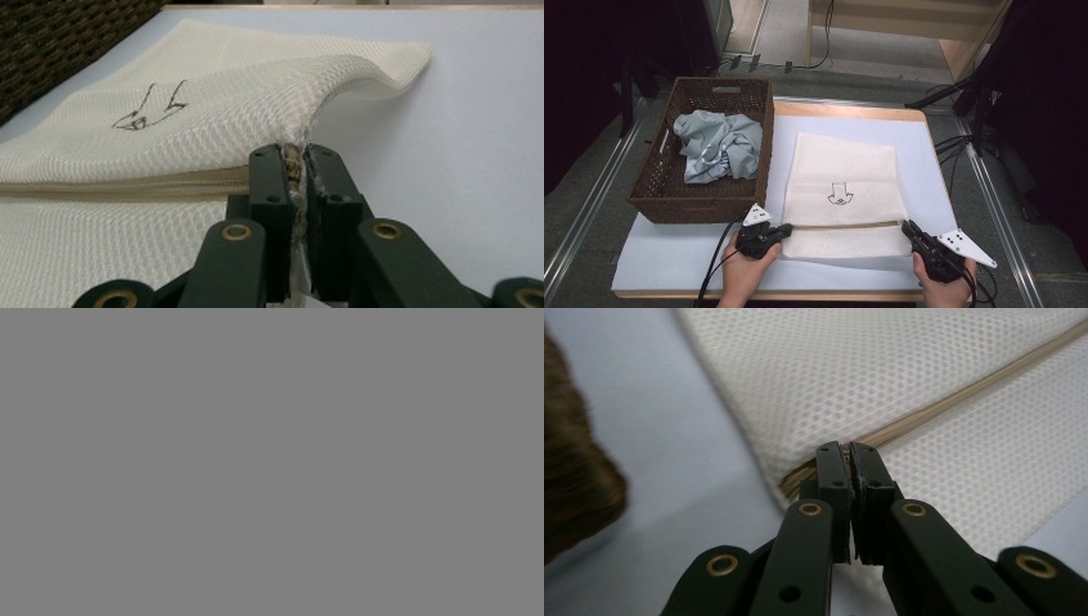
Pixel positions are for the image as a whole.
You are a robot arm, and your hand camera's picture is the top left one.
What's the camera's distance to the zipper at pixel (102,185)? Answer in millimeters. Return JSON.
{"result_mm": 195}
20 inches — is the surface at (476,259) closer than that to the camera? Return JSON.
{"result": true}
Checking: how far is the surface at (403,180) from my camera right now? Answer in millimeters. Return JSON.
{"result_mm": 223}
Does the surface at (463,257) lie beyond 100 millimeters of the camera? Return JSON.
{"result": true}
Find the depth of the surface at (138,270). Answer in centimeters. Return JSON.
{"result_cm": 16.3}
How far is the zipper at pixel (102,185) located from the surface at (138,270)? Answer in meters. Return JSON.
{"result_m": 0.058}
